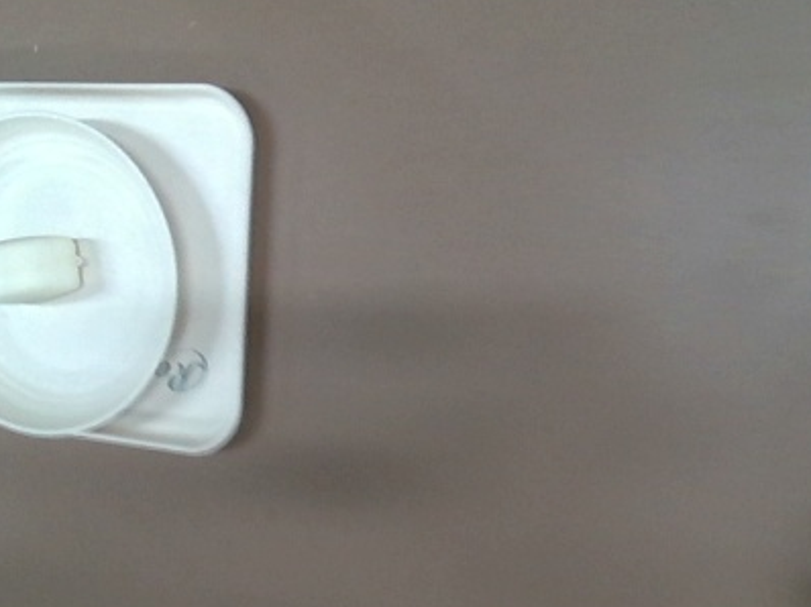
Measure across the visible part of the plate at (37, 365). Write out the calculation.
Actual size: about 20.6 cm
Edge pixels: (42, 115), (42, 434)
Size in the image = 434 - 115 = 319 px
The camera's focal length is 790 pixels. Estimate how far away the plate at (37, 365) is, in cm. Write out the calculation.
Distance from the camera = focal length * actual size / size in the image = 790 * 20.6 / 319 = 51.0 cm
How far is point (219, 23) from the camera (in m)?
0.459
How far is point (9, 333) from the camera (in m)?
0.527
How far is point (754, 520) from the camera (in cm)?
41.2
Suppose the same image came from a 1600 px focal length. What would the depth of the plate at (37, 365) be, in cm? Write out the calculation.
Distance from the camera = focal length * actual size / size in the image = 1600 * 20.6 / 319 = 103.3 cm
